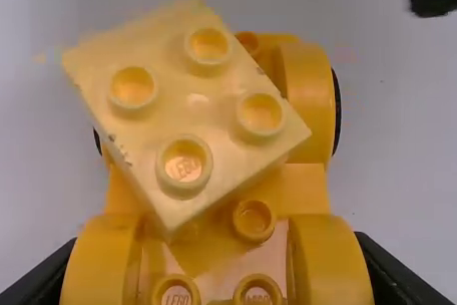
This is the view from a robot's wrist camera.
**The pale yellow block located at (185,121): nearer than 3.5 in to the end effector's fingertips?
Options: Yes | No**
Yes

